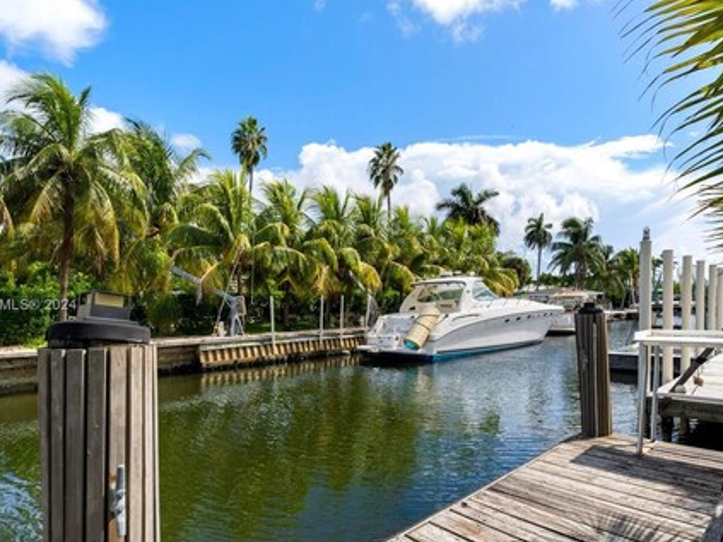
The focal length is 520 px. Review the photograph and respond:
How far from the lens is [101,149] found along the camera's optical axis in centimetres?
1482

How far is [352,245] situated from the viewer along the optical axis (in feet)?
73.2

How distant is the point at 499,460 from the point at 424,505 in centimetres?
178

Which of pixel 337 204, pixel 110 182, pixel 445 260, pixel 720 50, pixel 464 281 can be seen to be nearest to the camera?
pixel 720 50

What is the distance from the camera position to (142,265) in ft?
58.1

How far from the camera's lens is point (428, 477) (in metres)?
6.14

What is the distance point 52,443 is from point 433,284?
56.0 feet

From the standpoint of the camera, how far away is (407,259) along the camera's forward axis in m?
25.5

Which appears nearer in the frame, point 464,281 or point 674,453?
point 674,453

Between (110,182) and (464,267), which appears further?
(464,267)

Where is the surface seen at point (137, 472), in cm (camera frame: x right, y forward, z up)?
(-68, 163, -63)

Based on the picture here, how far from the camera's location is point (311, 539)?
473 centimetres

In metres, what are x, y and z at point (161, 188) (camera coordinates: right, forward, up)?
(-7.93, 21.90, 3.23)

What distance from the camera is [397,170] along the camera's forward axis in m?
38.7

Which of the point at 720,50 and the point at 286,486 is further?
the point at 286,486

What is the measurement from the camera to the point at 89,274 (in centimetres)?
1924

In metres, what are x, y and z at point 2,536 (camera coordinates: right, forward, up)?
(-3.32, 4.98, -2.48)

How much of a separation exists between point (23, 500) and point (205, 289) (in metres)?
13.5

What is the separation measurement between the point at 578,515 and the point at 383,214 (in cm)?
2626

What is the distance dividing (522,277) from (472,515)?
42.0 metres

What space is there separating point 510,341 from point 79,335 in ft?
61.8

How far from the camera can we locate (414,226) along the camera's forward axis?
93.9ft

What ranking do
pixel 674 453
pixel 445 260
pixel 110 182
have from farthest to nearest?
pixel 445 260, pixel 110 182, pixel 674 453
